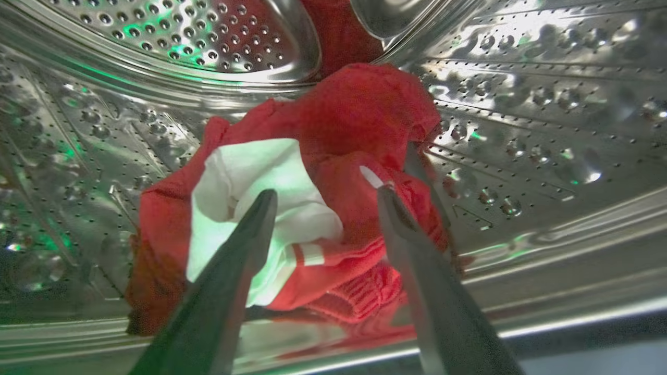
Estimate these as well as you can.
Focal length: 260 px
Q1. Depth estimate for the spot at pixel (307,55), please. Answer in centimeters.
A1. Roughly 31.6 cm

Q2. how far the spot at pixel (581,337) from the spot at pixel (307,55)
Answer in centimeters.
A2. Roughly 33.4 cm

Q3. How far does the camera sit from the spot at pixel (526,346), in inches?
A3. Roughly 4.0 in

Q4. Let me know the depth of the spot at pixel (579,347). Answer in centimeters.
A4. Roughly 9.1 cm

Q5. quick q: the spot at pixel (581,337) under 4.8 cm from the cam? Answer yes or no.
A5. No

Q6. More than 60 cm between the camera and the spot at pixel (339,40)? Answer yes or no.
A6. No

